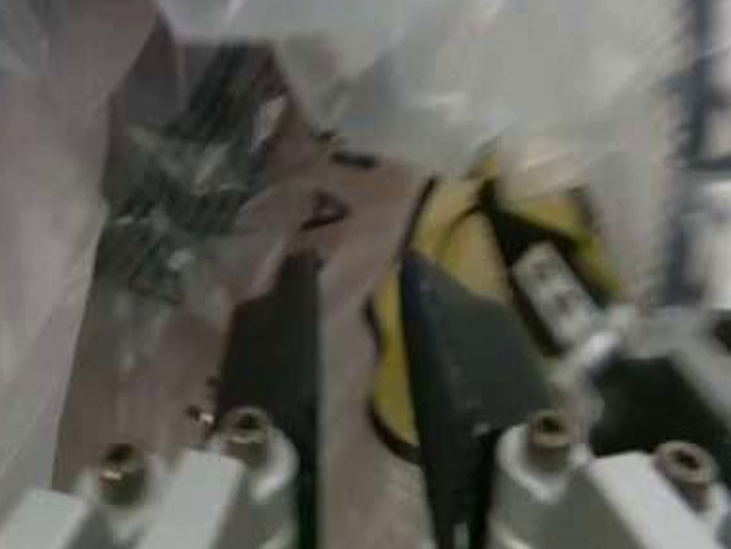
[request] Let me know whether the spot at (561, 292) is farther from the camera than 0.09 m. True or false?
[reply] True
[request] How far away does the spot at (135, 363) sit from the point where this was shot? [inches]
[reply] 20.1 in
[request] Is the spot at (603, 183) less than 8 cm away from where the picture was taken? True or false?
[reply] False
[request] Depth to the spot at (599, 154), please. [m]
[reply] 0.179 m
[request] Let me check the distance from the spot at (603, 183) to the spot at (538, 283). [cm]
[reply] 2.7 cm
